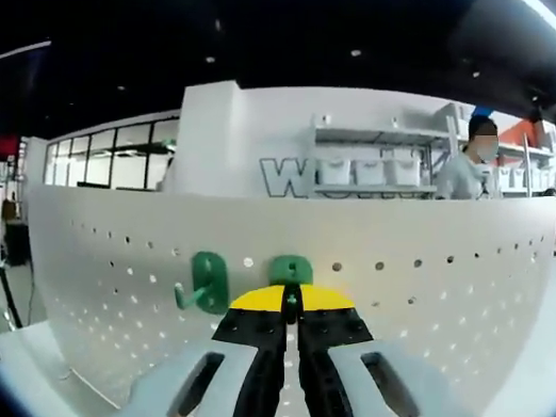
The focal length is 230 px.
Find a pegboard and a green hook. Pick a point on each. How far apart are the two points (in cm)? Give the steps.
Pegboard: at (405, 268), depth ≈ 11.6 cm
Green hook: at (290, 271), depth ≈ 12.0 cm
Gap across the image ≈ 6.9 cm
Depth gap = 12.0 - 11.6 = 0.4 cm
Total distance = √(gap across the image² + depth gap²) = √(6.9² + 0.4²) = 6.9 cm
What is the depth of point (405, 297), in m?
0.114
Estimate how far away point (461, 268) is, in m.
0.111
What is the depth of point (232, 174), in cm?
261.1
